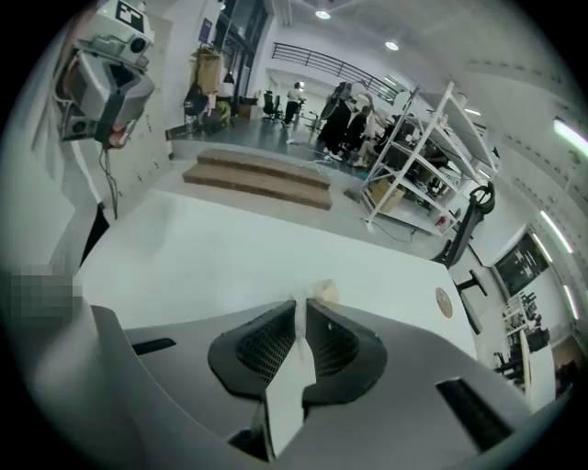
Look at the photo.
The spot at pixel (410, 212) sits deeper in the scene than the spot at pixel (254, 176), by 2 ft.
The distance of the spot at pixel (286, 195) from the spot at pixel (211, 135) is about 6 ft.
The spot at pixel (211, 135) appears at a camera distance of 6 ft.
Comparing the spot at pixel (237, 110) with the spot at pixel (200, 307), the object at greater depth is the spot at pixel (237, 110).
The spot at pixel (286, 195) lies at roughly 5 ft from the camera.
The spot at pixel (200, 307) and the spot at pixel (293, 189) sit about 5 ft from each other.
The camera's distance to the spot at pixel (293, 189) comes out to 5 ft.
